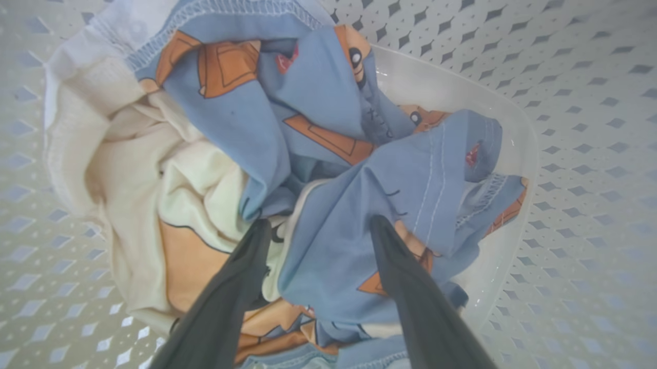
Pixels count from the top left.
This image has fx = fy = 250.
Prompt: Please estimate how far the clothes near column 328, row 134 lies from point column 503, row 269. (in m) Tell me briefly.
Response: About 0.149 meters, straight-line.

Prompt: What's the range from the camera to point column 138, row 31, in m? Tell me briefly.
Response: Depth: 0.094 meters.

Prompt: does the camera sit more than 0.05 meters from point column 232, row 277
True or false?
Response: true

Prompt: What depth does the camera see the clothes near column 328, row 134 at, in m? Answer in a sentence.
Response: That's 0.101 meters.

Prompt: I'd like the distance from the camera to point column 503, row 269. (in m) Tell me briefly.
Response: 0.161 meters.

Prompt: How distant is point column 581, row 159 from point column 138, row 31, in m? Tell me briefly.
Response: approx 0.207 meters

